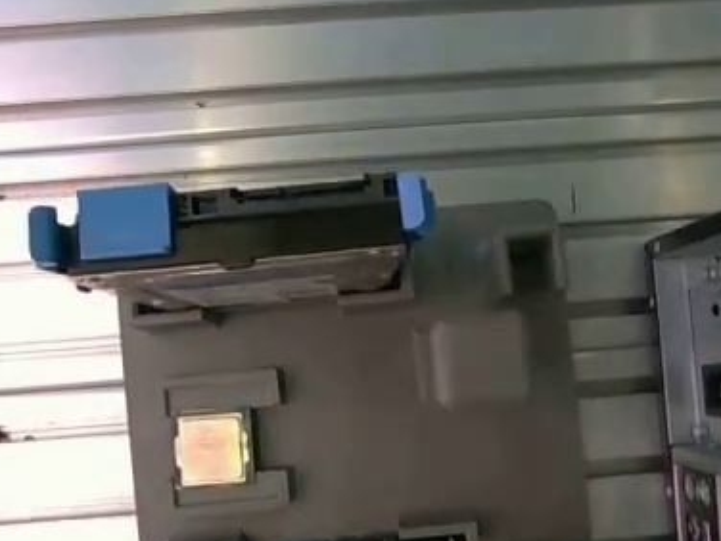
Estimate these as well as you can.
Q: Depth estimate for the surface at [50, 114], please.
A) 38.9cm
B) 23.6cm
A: A) 38.9cm
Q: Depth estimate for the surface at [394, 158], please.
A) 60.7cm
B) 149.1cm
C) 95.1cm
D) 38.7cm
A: D) 38.7cm
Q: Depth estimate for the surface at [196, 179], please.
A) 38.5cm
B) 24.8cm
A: A) 38.5cm
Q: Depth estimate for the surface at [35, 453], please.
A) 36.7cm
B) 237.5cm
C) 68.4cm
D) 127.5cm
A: A) 36.7cm
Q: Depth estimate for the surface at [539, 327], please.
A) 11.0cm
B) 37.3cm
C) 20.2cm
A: B) 37.3cm
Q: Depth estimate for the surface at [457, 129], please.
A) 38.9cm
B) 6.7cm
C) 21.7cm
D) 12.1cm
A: A) 38.9cm
